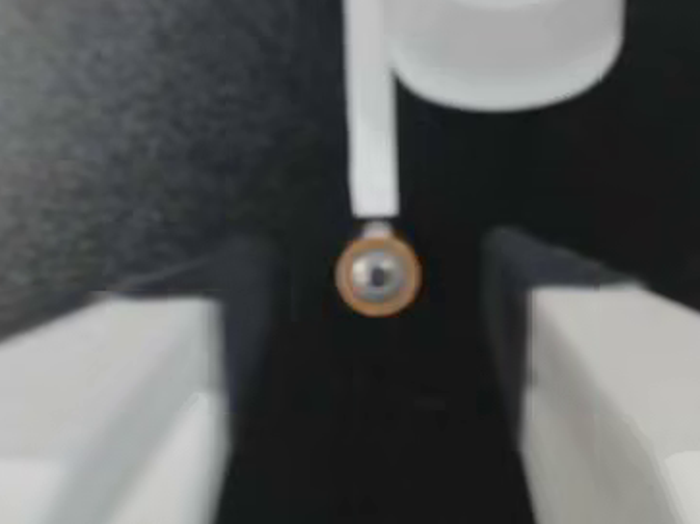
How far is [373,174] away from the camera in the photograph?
256mm

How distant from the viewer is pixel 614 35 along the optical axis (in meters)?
0.238

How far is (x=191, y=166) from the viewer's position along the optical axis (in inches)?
10.12

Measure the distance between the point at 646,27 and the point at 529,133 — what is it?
32 mm

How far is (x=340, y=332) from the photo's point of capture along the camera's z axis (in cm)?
25.9

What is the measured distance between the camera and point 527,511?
26.0 centimetres

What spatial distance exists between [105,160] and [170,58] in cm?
2.5

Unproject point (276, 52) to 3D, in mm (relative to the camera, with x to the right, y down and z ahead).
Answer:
(-15, -43, 255)

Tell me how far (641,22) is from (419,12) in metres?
0.050

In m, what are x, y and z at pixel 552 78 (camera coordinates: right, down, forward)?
(0.039, -0.036, 0.239)

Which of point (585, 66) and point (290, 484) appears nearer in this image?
point (585, 66)

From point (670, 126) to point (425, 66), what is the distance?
5.4cm

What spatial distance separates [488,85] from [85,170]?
0.086m

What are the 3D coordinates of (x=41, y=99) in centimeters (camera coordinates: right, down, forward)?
(-6.4, -3.4, 25.7)

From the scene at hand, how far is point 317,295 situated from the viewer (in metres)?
0.259

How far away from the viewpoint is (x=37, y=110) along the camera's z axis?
257 millimetres

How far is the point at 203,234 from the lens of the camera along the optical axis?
25.8 cm

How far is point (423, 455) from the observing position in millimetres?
260

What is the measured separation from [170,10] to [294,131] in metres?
0.036
